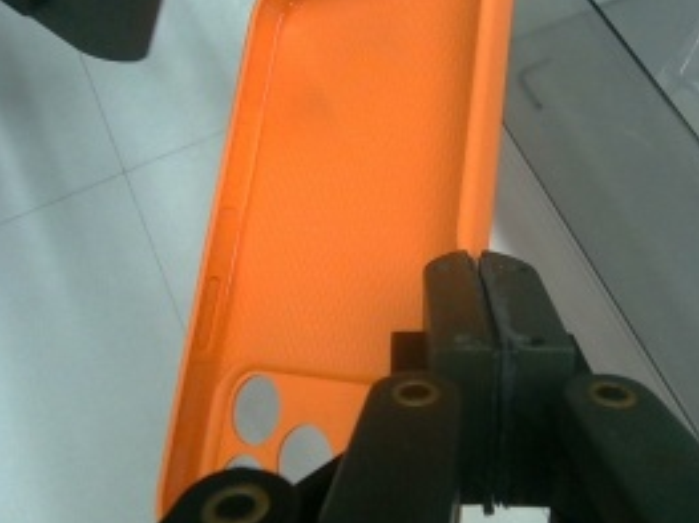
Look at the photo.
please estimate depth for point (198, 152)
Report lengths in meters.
Close to 0.266 meters.
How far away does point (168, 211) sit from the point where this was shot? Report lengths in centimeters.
That's 25.7 centimeters.
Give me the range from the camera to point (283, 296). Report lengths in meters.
0.136 meters from the camera.
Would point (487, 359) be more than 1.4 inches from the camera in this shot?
yes
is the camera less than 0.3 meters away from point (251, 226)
yes
